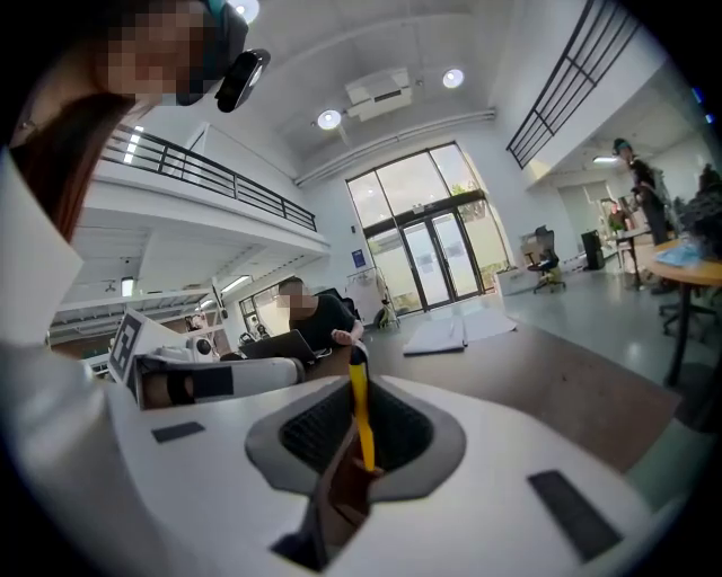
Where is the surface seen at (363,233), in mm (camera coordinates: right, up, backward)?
(26, 1412, -4259)

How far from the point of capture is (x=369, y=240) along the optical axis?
14.183ft

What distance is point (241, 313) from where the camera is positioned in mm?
5633

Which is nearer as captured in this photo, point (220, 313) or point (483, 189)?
point (220, 313)

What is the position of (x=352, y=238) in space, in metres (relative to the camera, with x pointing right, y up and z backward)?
(-0.263, 1.292, -4.257)

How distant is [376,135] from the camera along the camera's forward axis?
362.5 centimetres

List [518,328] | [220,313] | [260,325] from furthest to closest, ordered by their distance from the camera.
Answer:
[260,325] → [220,313] → [518,328]

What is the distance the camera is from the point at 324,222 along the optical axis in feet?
14.501

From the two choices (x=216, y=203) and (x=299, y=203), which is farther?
(x=299, y=203)

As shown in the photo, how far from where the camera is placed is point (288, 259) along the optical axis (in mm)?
4398

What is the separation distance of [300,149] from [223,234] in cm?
381.9

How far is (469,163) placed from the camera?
138.08 inches

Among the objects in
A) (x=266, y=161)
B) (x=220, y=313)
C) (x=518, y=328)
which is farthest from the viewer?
(x=266, y=161)

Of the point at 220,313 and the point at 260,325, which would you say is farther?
the point at 260,325

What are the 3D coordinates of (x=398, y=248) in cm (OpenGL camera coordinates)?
(90.5, 101.3, -417.5)

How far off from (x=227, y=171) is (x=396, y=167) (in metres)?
4.051

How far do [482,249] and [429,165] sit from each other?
2693 mm

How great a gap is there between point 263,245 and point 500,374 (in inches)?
134.03

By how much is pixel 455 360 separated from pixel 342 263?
4.087 m

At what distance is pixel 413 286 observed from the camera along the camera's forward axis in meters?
4.144

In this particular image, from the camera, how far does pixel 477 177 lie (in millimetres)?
3450

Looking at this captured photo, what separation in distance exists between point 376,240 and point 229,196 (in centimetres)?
328.8

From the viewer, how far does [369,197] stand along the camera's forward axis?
4260 mm
